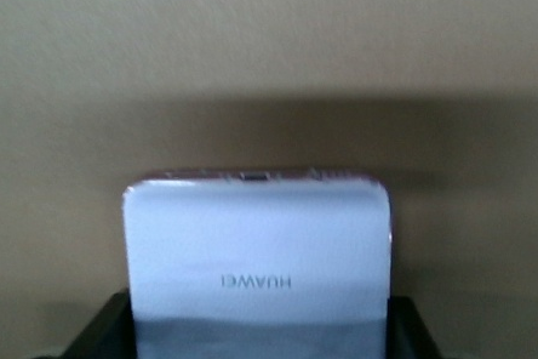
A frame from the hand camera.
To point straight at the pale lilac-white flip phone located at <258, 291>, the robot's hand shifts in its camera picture up.
